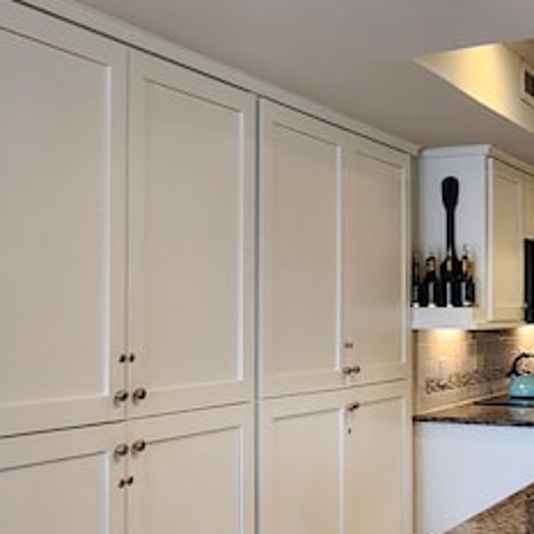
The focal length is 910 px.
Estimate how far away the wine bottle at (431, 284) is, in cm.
394.3
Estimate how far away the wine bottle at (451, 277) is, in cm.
392.2
